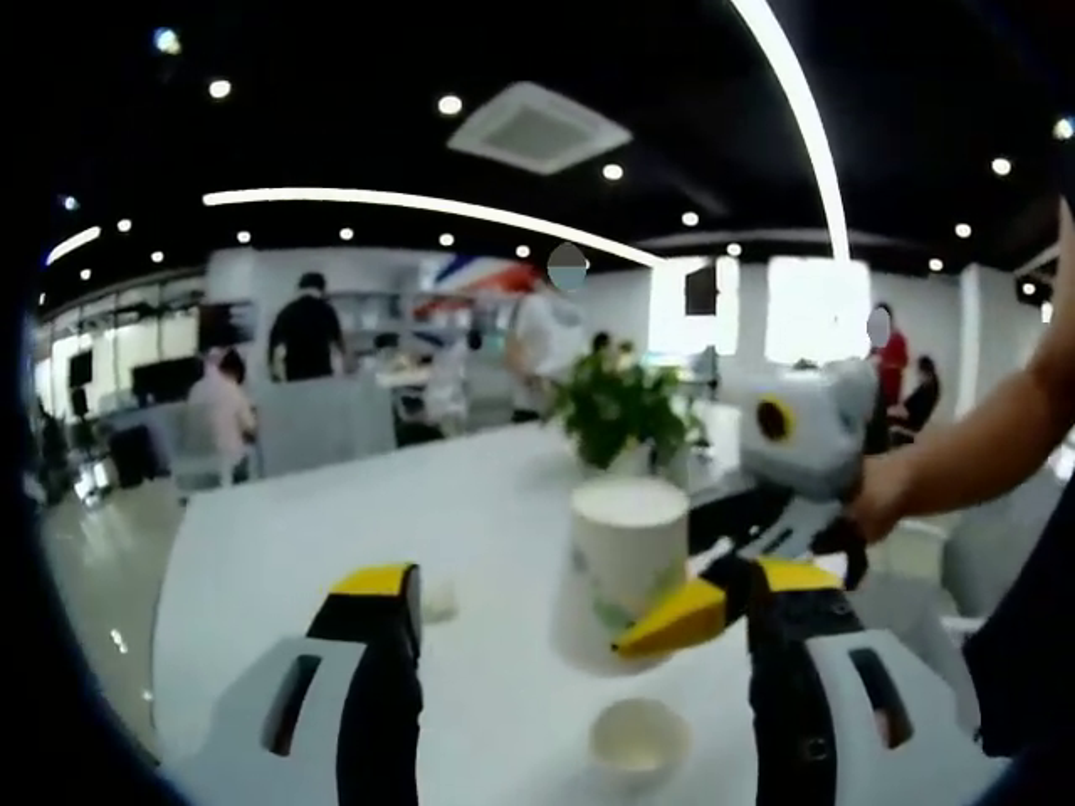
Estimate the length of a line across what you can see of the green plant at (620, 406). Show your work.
True size ≈ 33.1 cm
Edges: (580, 360), (669, 461)
Size in pixels = sqrt((669 - 580)^2 + (461 - 360)^2) = 135 px
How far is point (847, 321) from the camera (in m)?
4.033
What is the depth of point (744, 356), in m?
5.335
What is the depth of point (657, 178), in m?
3.255
